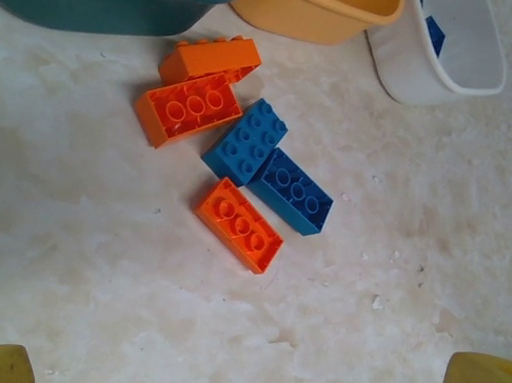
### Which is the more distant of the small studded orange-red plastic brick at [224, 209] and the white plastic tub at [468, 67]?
the white plastic tub

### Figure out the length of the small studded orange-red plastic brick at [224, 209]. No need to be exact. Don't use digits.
six centimetres

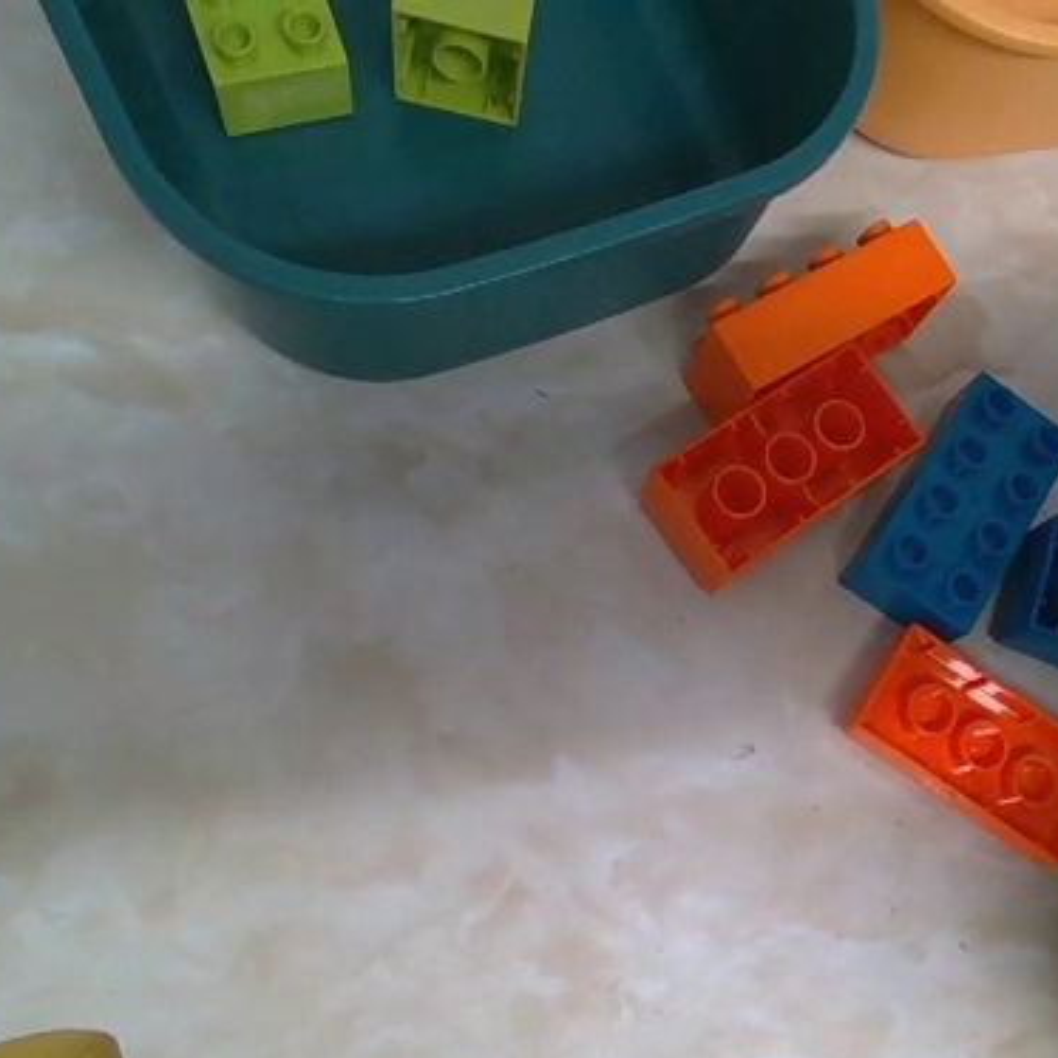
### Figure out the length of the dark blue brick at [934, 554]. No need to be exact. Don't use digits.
seven centimetres

